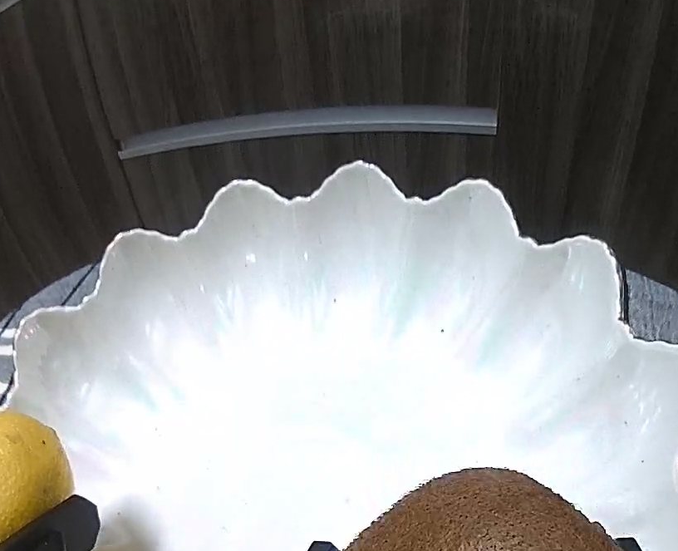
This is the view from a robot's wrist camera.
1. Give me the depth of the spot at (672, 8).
43.7 cm.
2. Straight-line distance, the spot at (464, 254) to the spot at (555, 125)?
45.4 cm.
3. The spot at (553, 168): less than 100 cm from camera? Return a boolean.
True
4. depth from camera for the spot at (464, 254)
21.7 cm.
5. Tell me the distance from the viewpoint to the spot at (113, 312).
23.4 cm.
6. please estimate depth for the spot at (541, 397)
17.7 cm.
